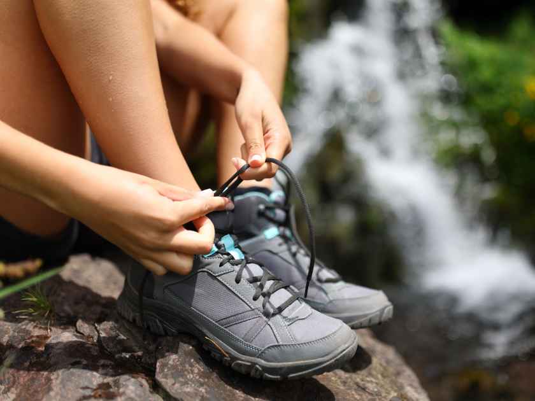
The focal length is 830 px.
Question: Along its longest axis, how long is the gray hiking boot seen at (x=239, y=315)? Give it in cm. Round it.
Answer: About 25 cm.

Question: is the gray hiking boot seen at (x=239, y=315) over 20 cm wide
Answer yes or no.
Answer: No.

Question: At what distance from the camera does the boot sole seen at (x=224, y=351) appear? Give it in cm. Round it.
Answer: About 87 cm.

Question: I need the actual distance from the gray hiking boot seen at (x=239, y=315) to the boot sole seen at (x=224, y=351), not the on-screen one. Give it in cm. Round it.
Answer: About 4 cm.

Question: Depth to the gray hiking boot seen at (x=239, y=315), please. Give it in cm. Round it.
Answer: About 87 cm.

